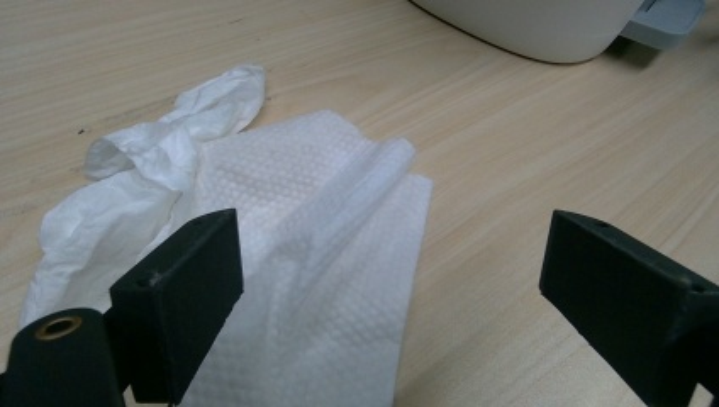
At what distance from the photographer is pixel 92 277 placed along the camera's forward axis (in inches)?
4.84

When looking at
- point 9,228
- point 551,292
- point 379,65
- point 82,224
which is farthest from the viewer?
point 379,65

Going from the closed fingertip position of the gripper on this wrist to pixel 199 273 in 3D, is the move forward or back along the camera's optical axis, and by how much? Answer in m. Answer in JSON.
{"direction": "back", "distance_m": 0.040}

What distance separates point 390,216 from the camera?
16.5cm

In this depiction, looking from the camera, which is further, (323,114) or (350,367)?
(323,114)

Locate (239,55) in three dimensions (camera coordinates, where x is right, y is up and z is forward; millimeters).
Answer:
(-73, 91, 224)

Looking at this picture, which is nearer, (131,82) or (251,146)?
(251,146)

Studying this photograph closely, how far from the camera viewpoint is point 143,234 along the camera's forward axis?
0.425 ft

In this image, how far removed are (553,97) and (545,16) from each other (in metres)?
0.049

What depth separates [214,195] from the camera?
0.496 feet

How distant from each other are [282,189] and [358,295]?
2.36 inches

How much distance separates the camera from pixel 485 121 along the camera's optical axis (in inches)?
8.15

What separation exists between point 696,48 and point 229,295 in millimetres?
358

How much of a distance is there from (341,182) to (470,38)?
157 millimetres

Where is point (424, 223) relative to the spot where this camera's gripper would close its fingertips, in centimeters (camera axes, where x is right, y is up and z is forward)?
(2.0, -0.1, 5.2)

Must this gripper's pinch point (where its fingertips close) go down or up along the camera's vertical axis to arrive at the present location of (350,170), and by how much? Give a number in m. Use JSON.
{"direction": "up", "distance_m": 0.023}

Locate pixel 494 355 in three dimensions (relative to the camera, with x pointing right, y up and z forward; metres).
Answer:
(0.050, -0.056, 0.135)

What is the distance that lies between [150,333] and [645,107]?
0.916 feet

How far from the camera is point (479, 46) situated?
0.249 metres

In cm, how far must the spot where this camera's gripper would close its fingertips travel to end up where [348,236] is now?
4.5

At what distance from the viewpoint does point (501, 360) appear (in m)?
0.134

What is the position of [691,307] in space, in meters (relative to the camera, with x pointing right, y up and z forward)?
(0.055, -0.017, 0.061)

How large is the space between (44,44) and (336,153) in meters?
0.192

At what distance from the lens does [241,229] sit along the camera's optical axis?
0.155m

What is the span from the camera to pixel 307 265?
0.474 feet

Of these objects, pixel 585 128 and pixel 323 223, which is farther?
pixel 585 128

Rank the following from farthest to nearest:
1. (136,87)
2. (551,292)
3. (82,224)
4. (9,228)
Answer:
(136,87) > (9,228) > (82,224) > (551,292)
